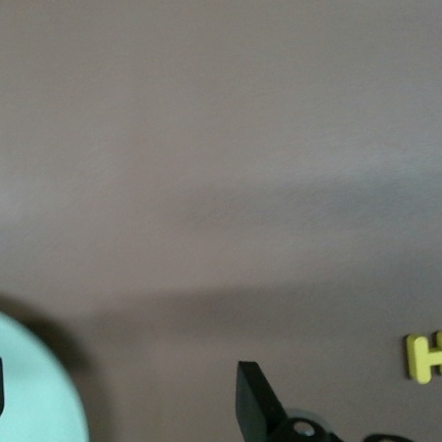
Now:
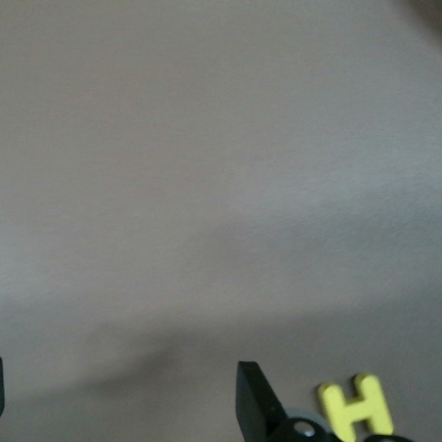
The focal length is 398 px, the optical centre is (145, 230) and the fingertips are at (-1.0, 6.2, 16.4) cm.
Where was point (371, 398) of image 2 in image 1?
out of view
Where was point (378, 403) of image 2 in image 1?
out of view
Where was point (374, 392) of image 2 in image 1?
out of view
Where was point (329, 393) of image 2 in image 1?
[418, 342]
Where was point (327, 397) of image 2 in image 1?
[415, 344]
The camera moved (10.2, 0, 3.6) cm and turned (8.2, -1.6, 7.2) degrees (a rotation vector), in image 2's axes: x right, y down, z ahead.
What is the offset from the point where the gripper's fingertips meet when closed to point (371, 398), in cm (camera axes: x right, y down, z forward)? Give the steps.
In image 1: out of view, so can't triangulate
Estimated depth ~ 20.8 cm
Right of the camera ~ 12.0 cm
Down from the camera ~ 8.9 cm
From the fingertips = (right, down, depth) - fingertips = (12.0, 8.9, 20.8) - (-1.0, 6.2, 16.4) = (13.0, 2.7, 4.4) cm
Between the fingers? no
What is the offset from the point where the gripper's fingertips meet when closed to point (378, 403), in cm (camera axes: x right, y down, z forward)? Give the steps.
In image 1: out of view, so can't triangulate
Estimated depth ~ 20.8 cm
Right of the camera ~ 12.3 cm
Down from the camera ~ 9.2 cm
From the fingertips = (right, down, depth) - fingertips = (12.3, 9.2, 20.8) - (-1.0, 6.2, 16.4) = (13.3, 3.0, 4.4) cm
Between the fingers? no
